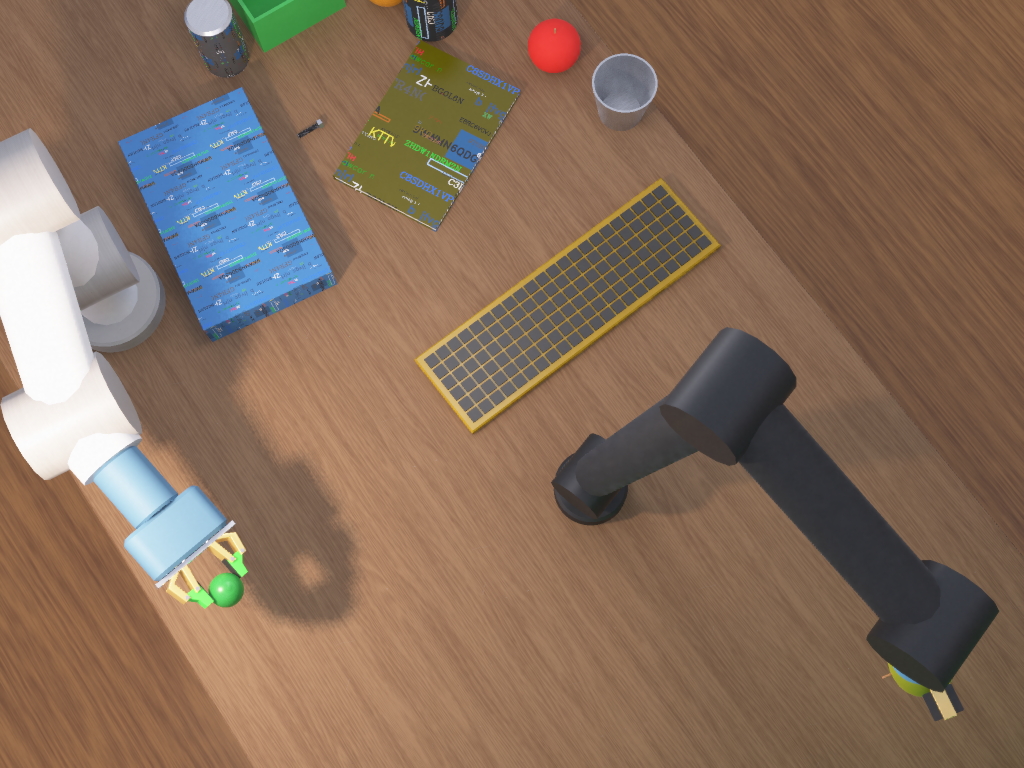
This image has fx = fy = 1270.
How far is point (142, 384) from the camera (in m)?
1.726
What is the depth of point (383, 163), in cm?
179.6
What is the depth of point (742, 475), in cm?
168.5
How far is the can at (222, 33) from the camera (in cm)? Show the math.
True size ~ 6.2 cm
Endpoints: (196, 44), (238, 28)
Apparent size = sqrt((238 - 196)**2 + (44 - 28)**2) = 45 px
Depth = focal length * true size / apparent size = 1270 * 6.2 / 45 = 175.0 cm
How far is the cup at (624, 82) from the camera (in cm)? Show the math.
True size ~ 10.1 cm
Endpoints: (602, 121), (639, 57)
Apparent size = sqrt((639 - 602)**2 + (121 - 57)**2) = 74 px
Depth = focal length * true size / apparent size = 1270 * 10.1 / 74 = 173.3 cm
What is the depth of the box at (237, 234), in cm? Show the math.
True size ~ 31.7 cm
Endpoints: (182, 113), (273, 313)
Apparent size = sqrt((273 - 182)**2 + (313 - 113)**2) = 220 px
Depth = focal length * true size / apparent size = 1270 * 31.7 / 220 = 183.0 cm
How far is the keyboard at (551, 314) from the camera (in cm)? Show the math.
True size ~ 43.2 cm
Endpoints: (443, 397), (690, 211)
Apparent size = sqrt((690 - 443)**2 + (397 - 211)**2) = 309 px
Depth = focal length * true size / apparent size = 1270 * 43.2 / 309 = 177.6 cm
